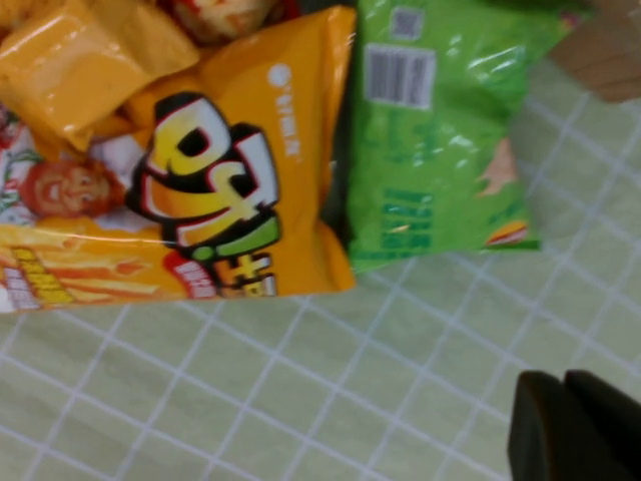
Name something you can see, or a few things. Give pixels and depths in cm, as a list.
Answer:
- orange bag [230, 170]: 29.3 cm

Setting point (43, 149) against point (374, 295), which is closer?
point (43, 149)

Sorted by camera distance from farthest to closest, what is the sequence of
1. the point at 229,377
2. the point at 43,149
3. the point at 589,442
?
the point at 229,377
the point at 43,149
the point at 589,442

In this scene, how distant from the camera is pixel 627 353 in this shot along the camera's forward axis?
457 millimetres

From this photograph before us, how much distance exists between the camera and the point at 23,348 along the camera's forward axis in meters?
0.36

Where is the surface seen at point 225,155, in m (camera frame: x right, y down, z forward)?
(-0.042, -0.044, 0.291)

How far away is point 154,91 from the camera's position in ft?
0.96

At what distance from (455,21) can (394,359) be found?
0.726 ft

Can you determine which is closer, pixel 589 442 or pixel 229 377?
pixel 589 442

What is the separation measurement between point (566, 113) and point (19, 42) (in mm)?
349

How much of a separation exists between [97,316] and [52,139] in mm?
123

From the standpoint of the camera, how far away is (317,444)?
0.41 m

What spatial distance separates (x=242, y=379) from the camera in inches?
15.50

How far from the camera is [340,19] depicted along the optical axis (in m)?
0.30

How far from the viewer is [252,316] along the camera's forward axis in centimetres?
39.0

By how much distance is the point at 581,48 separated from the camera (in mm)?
371

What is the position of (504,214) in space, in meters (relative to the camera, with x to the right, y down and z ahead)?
(0.114, -0.019, 0.360)

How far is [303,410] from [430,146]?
0.644 ft
